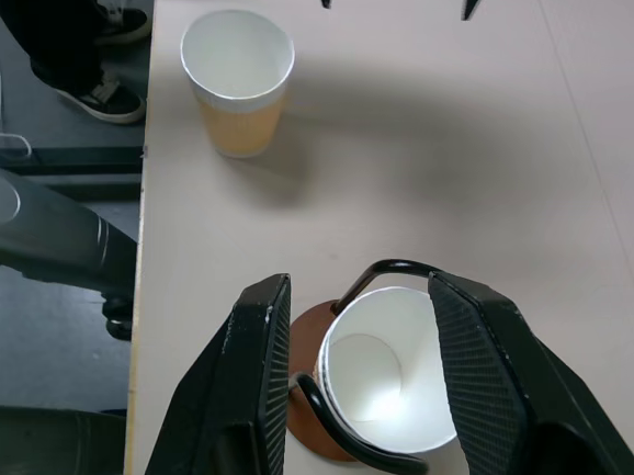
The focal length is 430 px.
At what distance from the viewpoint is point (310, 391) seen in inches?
6.91

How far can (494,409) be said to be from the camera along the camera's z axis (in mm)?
68

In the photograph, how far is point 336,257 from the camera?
329 millimetres

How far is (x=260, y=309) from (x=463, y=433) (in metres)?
0.04

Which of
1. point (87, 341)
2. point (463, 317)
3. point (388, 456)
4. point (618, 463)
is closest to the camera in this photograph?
point (618, 463)

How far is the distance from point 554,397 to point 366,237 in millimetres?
278

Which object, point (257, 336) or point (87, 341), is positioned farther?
point (87, 341)

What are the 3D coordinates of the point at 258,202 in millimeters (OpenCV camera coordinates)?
(-45, -27, 337)

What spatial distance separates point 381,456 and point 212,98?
22.9 centimetres

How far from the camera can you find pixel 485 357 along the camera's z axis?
0.232ft

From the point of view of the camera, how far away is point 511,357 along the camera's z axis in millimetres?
66

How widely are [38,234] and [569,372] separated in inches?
18.46

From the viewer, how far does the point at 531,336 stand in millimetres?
71

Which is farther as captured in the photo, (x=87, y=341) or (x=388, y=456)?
(x=87, y=341)

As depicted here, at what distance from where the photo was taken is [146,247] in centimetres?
31.4

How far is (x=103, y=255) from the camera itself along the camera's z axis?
19.39 inches

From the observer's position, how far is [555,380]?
0.06m

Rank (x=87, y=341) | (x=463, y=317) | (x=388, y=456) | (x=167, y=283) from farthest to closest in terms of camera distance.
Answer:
1. (x=87, y=341)
2. (x=167, y=283)
3. (x=388, y=456)
4. (x=463, y=317)

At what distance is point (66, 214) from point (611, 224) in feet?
1.73

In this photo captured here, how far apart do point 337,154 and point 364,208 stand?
5.3 cm

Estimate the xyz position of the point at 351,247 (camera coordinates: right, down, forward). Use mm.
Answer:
(27, 8, 334)

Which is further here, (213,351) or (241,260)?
(241,260)

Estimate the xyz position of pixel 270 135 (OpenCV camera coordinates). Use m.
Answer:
(-0.036, -0.080, 0.341)
